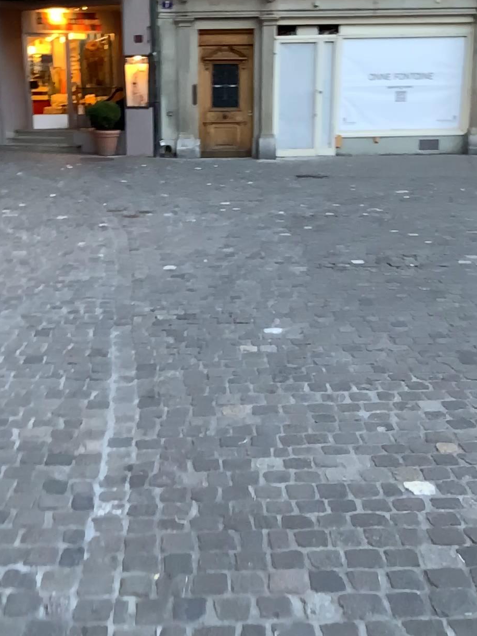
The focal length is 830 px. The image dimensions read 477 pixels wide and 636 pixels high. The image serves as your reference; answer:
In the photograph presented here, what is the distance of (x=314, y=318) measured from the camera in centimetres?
459

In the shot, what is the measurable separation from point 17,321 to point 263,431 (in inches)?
73.6

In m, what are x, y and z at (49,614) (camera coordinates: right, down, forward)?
(-0.48, 0.74, 2.11)

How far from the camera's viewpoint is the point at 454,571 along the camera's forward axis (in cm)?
229

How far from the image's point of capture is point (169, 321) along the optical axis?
4538 mm

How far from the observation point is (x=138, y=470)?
2884 millimetres

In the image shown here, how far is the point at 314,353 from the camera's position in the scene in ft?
13.3

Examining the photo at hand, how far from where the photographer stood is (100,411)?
3.37m

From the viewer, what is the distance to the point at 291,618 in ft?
6.90

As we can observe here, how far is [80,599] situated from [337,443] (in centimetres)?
122

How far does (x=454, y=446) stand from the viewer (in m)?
3.03

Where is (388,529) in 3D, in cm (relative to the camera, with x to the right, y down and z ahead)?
(44, 62, 251)

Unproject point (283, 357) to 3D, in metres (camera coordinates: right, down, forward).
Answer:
(0.21, 0.19, 4.01)

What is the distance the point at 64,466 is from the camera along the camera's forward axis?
290 centimetres
